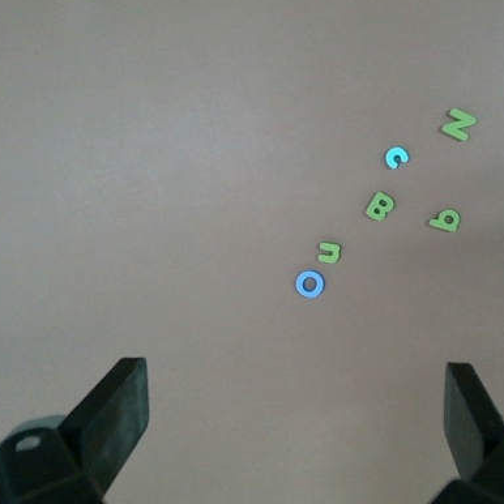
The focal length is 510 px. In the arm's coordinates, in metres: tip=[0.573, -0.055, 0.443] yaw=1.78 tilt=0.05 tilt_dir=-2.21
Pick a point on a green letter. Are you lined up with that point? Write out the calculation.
Green letter: at (381, 204)
Going straight down, the gripper lands at: (333, 228)
Gap right in the picture: about 0.058 m
Gap up in the picture: about 0.029 m
Picture right, in the arm's axes = (cos(yaw), sin(yaw)) = (cos(1.78), sin(1.78)) = (-0.208, 0.978)
Picture up, in the arm's axes = (-sin(yaw), cos(yaw)) = (-0.978, -0.208)
Move = gap right * picture right + gap up * picture up = 0.058 * (-0.208, 0.978) + 0.029 * (-0.978, -0.208) = (-0.040, 0.051) m
Target = tip + move = (0.573, -0.055) + (-0.040, 0.051) = (0.533, -0.004) m
Distance to move = sqrt((-0.040)^2 + 0.051^2) = 0.065 m
Lined up (within 0.02 m)? 0.065 >= 0.02, so no
